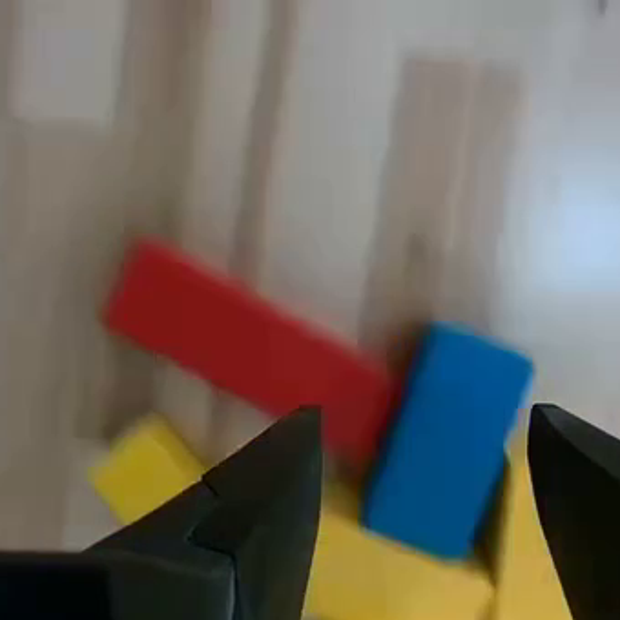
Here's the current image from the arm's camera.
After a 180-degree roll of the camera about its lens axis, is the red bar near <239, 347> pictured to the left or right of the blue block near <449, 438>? right
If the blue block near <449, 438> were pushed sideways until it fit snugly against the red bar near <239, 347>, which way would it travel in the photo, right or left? left
